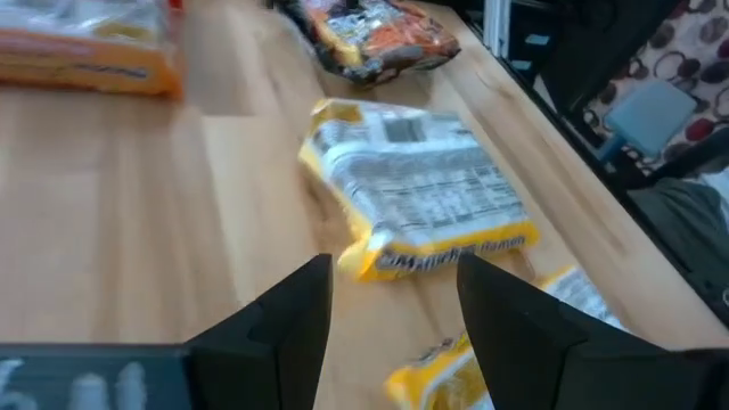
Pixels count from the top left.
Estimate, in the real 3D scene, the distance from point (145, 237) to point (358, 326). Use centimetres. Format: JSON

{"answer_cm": 10.7}

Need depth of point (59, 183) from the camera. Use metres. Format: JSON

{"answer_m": 0.171}

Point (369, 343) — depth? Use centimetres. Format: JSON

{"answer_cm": 17.2}

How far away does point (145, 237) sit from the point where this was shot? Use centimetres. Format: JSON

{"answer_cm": 16.9}

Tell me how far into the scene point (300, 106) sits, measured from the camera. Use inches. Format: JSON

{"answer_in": 10.1}

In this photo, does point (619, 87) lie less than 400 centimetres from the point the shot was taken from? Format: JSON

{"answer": true}

